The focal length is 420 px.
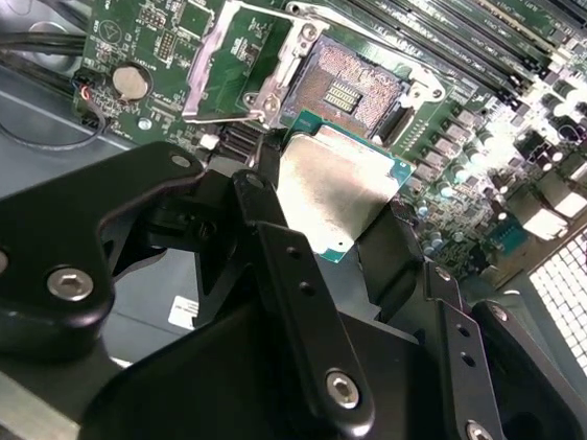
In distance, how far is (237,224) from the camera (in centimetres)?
10.0

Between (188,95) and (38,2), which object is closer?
(188,95)

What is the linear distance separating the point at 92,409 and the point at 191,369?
1.4 cm

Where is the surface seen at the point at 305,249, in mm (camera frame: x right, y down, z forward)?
(3, 6, 92)

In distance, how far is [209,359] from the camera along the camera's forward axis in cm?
6.8

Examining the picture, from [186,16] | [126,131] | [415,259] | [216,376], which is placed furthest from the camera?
[126,131]

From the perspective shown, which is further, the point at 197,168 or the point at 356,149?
the point at 356,149

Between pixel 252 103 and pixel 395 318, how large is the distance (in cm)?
16.9

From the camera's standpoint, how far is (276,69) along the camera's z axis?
0.228 m

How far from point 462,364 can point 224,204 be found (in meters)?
0.068

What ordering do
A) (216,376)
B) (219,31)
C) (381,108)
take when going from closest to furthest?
(216,376), (219,31), (381,108)

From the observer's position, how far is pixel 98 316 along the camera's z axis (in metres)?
0.062

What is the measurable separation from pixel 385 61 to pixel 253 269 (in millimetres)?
180

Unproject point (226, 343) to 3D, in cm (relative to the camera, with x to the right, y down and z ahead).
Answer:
(-1.2, 2.1, 7.3)

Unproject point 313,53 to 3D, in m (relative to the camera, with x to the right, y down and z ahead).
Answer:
(0.011, -0.091, 0.223)

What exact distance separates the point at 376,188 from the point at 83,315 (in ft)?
0.355

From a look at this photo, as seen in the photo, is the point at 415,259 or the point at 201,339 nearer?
the point at 201,339

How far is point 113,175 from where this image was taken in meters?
0.090

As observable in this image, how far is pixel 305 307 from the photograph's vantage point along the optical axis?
76 mm

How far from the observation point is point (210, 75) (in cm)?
23.8

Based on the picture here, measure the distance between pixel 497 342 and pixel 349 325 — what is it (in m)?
0.045

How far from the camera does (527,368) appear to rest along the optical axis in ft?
0.323

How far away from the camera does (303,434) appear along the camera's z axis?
62 mm
